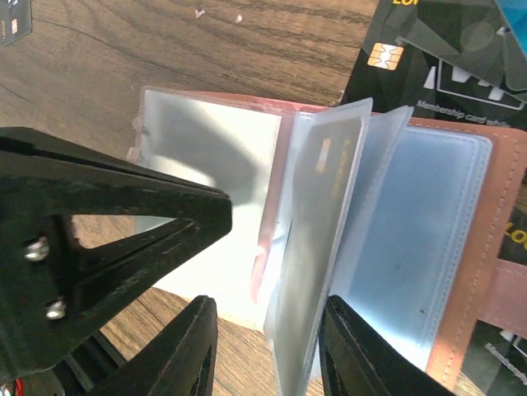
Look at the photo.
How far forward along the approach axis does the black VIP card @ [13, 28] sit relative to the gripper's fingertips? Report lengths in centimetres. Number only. 23.3
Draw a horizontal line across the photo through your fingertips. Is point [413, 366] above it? no
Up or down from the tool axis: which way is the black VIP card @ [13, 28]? up
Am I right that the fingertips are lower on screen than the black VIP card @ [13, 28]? yes
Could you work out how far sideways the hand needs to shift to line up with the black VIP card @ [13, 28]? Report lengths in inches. 8.5 to the left
